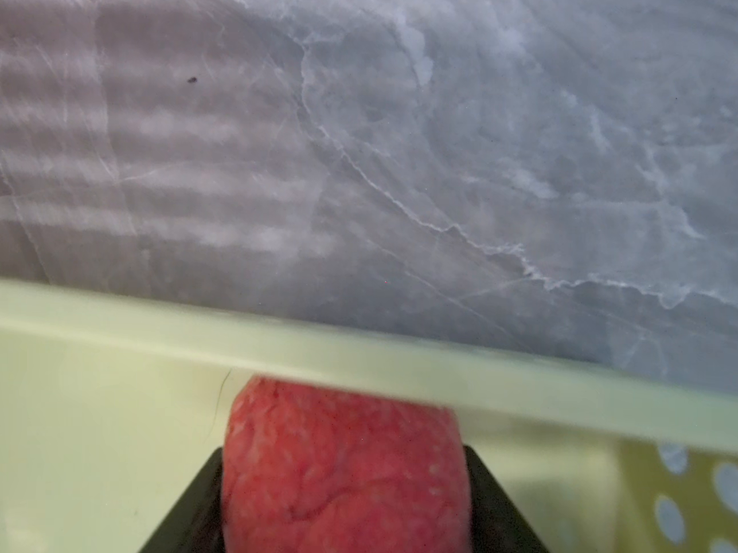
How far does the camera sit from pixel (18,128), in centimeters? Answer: It's 12.7 cm away.
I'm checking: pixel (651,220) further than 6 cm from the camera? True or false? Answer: true
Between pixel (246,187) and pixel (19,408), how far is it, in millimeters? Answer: About 101 mm, straight-line.
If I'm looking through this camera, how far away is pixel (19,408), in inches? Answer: It's roughly 4.8 in from the lens.
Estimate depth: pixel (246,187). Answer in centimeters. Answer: Pixel (246,187) sits about 12.4 cm away.
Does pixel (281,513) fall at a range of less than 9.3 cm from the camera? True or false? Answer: true
